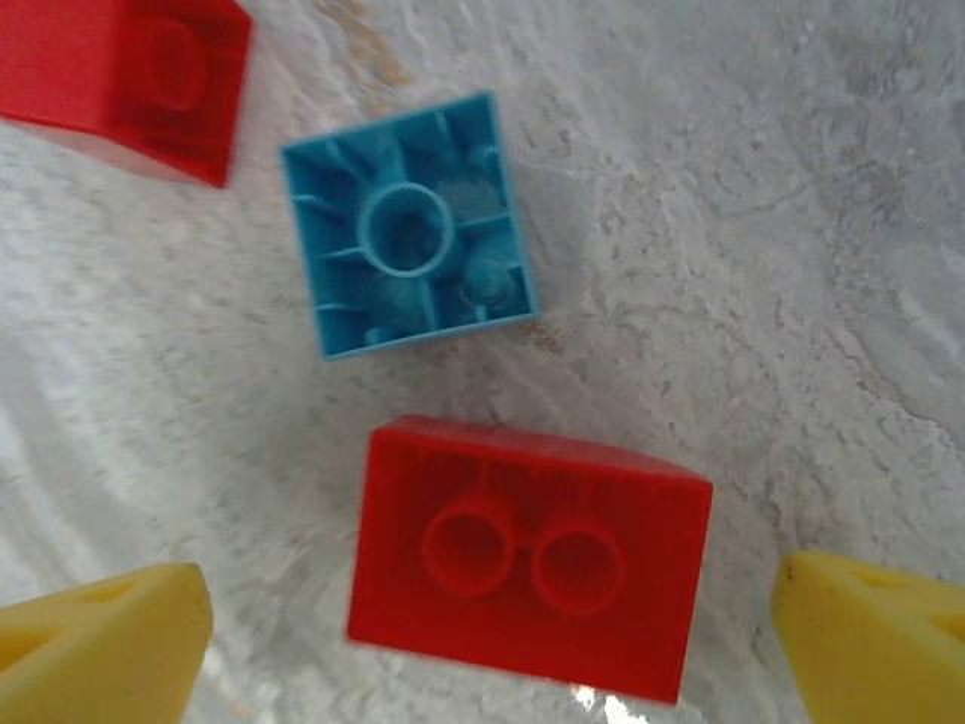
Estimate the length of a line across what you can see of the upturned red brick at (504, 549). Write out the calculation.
Physical span: about 4.8 cm
Edge pixels: (360, 520), (697, 588)
Span in the image = sqrt((697 - 360)^2 + (588 - 520)^2) = 344 px
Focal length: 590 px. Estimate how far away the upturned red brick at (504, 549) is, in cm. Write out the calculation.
Distance from the camera = focal length * physical span / span in the image = 590 * 4.8 / 344 = 8.2 cm
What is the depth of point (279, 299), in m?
0.109
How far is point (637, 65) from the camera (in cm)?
10.0
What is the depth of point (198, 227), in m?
0.110
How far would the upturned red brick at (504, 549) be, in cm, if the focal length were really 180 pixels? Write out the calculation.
Distance from the camera = focal length * physical span / span in the image = 180 * 4.8 / 344 = 2.5 cm
